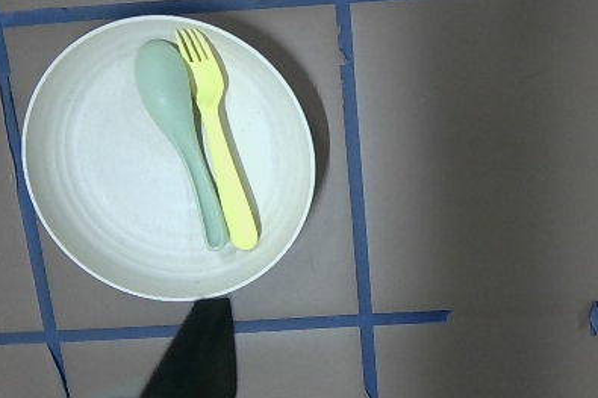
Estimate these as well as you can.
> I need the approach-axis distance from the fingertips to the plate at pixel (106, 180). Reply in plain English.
Counting only the direction the gripper points, the plate at pixel (106, 180) is ahead of the jaw tips by 339 mm.
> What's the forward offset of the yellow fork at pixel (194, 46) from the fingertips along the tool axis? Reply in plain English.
The fingertips would draw level with the yellow fork at pixel (194, 46) after a forward move of 322 mm.
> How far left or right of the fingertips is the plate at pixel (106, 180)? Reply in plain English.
Measured left/right from the fingertips, the plate at pixel (106, 180) sits 225 mm left.
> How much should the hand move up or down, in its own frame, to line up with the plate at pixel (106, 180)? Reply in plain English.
The TCP, moving up or down in the tool frame to center on the plate at pixel (106, 180), needs to go 61 mm down.
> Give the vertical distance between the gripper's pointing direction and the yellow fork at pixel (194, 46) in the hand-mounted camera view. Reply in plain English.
In the end effector frame, the vertical misalignment between the approach axis and the yellow fork at pixel (194, 46) is 36 mm up.
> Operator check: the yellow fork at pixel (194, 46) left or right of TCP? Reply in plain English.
For alignment with the yellow fork at pixel (194, 46), the direction of travel is left.
